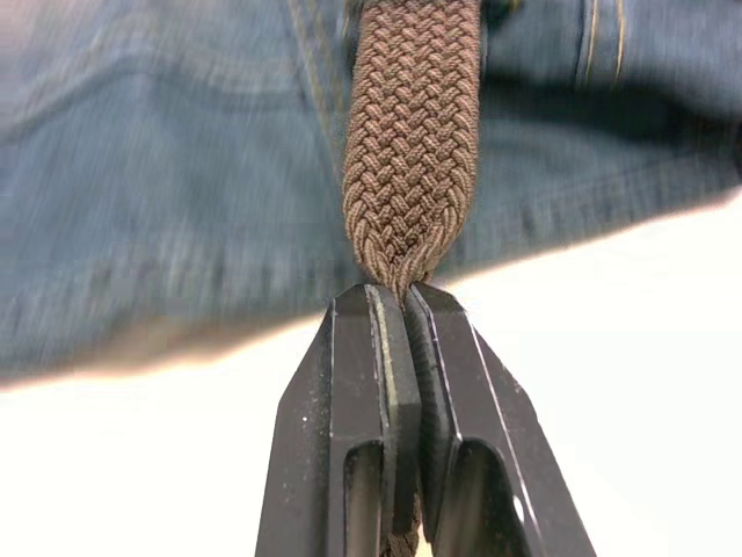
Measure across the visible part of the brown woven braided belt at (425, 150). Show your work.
Actual span ≈ 2.8 cm
Endpoints: (346, 146), (475, 153)
Span in pixels = sqrt((475 - 346)^2 + (153 - 146)^2) = 129 px
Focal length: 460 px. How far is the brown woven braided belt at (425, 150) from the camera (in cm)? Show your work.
Depth = focal length * actual span / span in pixels = 460 * 2.8 / 129 = 10.0 cm
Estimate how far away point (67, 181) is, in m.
0.139
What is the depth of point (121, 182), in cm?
13.5
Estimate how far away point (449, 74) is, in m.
0.103
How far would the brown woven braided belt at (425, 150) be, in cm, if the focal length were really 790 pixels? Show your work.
Depth = focal length * actual span / span in pixels = 790 * 2.8 / 129 = 17.1 cm
